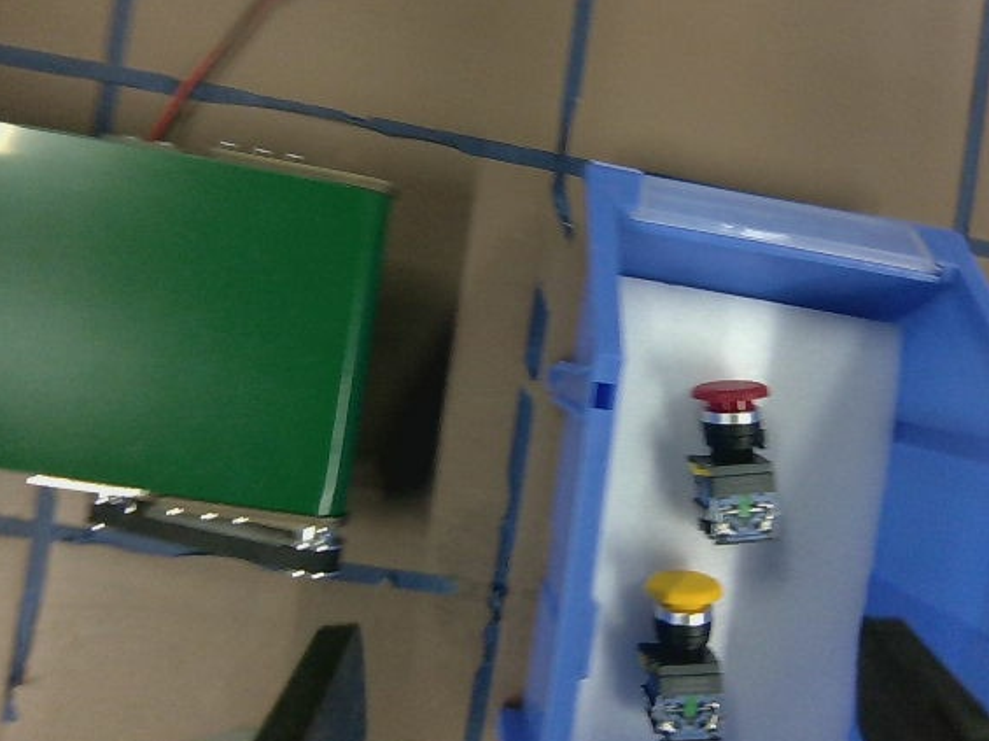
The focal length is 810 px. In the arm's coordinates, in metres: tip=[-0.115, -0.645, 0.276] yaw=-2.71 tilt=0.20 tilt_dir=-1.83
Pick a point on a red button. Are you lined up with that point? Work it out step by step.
Red button: pixel (727, 395)
Where the gripper would land: (505, 474)
Gap right in the picture ≈ 0.105 m
Gap up in the picture ≈ 0.042 m
Picture right, in the arm's axes = (cos(yaw), sin(yaw)) = (cos(-2.71), sin(-2.71)) = (-0.908, -0.418)
Picture up, in the arm's axes = (-sin(yaw), cos(yaw)) = (0.418, -0.908)
Move = gap right * picture right + gap up * picture up = 0.105 * (-0.908, -0.418) + 0.042 * (0.418, -0.908) = (-0.078, -0.082) m
Goal = tip + move = (-0.115, -0.645) + (-0.078, -0.082) = (-0.193, -0.727) m
Distance to move = sqrt((-0.078)^2 + (-0.082)^2) = 0.113 m
Lined up (within 0.02 m)? 0.113 >= 0.02, so no
